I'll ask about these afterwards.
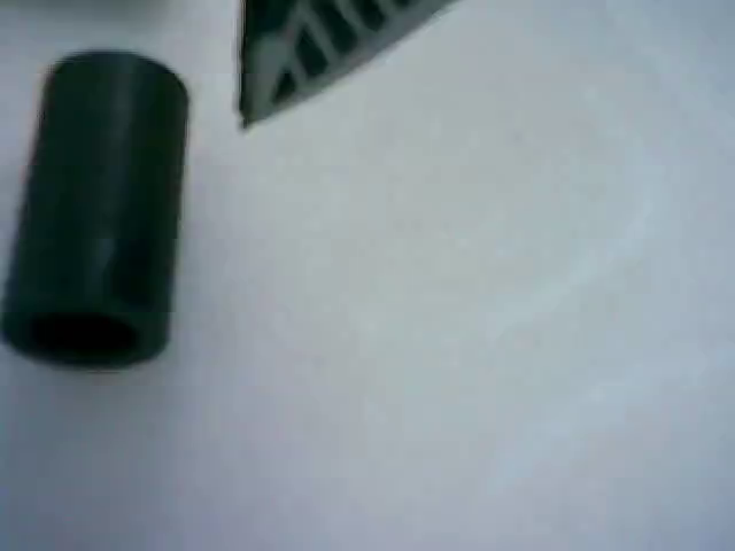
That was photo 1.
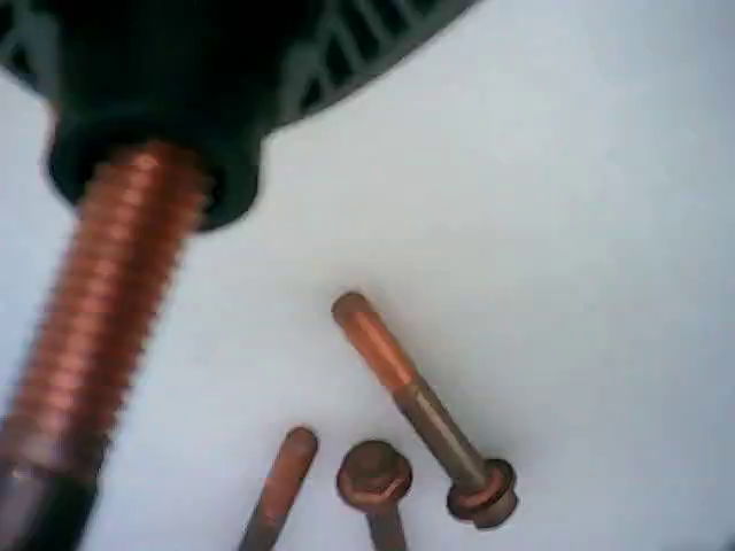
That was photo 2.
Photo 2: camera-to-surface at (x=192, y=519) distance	204 mm.
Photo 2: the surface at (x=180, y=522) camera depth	204 mm.
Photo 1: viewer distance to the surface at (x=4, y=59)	143 mm.
